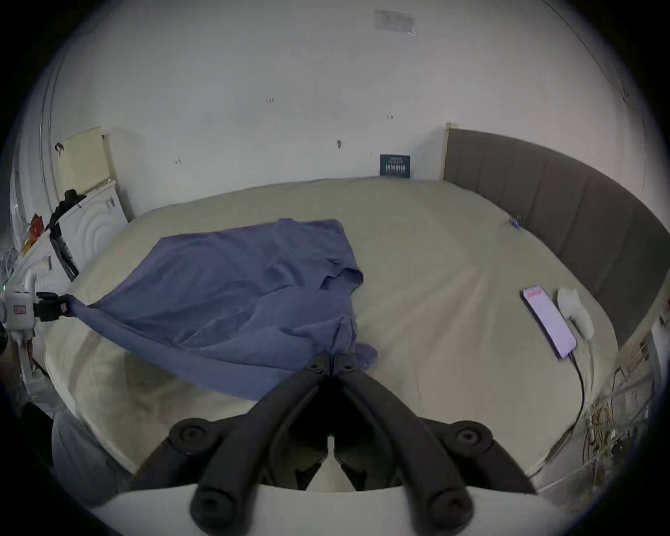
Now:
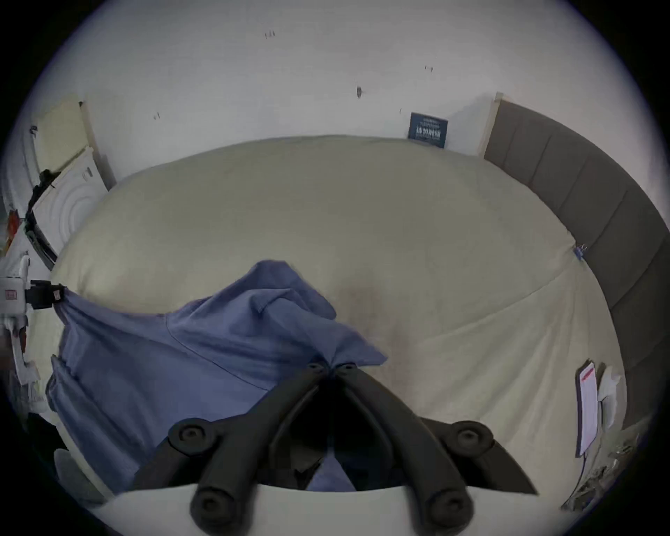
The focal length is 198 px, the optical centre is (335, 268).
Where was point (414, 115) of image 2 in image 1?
[382, 156]
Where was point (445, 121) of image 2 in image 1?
[408, 157]
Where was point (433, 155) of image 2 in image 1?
[397, 184]
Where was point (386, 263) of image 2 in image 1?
[355, 241]
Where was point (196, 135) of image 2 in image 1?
[212, 180]
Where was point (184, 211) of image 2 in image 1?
[222, 228]
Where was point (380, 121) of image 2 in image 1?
[357, 165]
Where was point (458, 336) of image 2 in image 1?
[399, 268]
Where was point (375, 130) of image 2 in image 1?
[353, 172]
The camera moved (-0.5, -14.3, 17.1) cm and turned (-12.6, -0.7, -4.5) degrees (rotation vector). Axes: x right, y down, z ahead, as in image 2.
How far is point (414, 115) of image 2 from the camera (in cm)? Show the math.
Match in image 1: (382, 156)
Lens distortion: too large to triangulate
Estimated depth ≈ 61.9 cm
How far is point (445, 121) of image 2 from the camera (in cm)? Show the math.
Match in image 1: (408, 157)
Lens distortion: too large to triangulate
Estimated depth ≈ 61.5 cm
